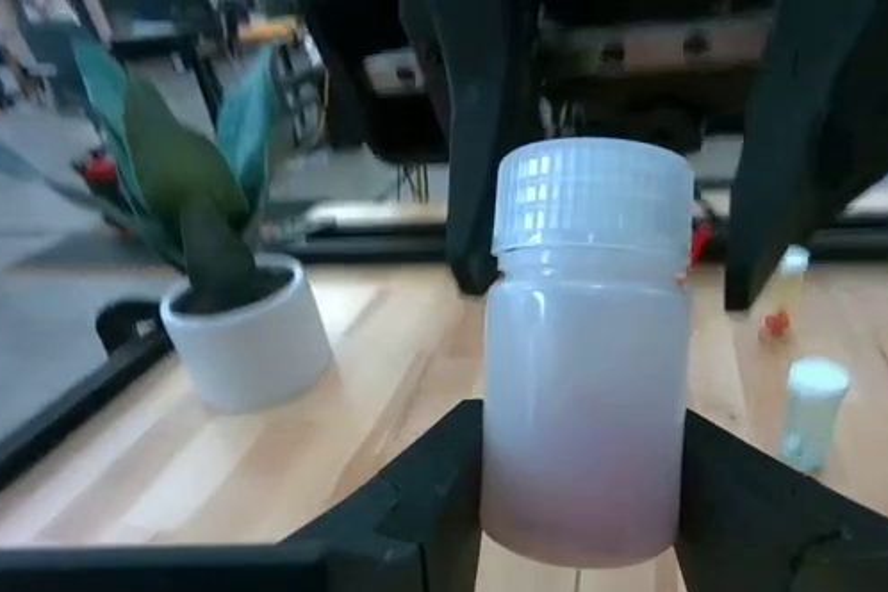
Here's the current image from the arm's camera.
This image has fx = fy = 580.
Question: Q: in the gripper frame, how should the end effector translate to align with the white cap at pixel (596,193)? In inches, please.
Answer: For a straight-on approach to the white cap at pixel (596,193), shift the end effector 0.0in to the right and 1.8in up.

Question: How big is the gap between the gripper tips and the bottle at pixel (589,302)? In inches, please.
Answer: Measured from the fingertips, the bottle at pixel (589,302) is 1.5in away.

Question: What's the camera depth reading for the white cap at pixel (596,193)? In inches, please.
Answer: The distance from the camera to the white cap at pixel (596,193) is 3.1in.

